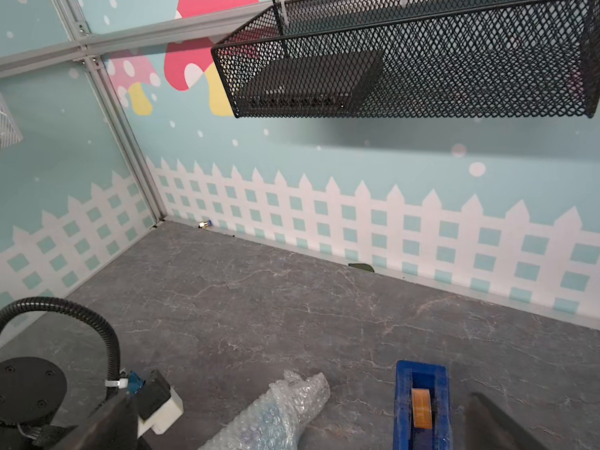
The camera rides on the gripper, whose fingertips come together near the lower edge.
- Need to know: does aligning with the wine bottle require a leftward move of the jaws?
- Yep.
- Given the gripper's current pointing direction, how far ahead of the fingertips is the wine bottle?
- Roughly 18.3 centimetres.
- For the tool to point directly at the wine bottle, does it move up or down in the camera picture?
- Down.
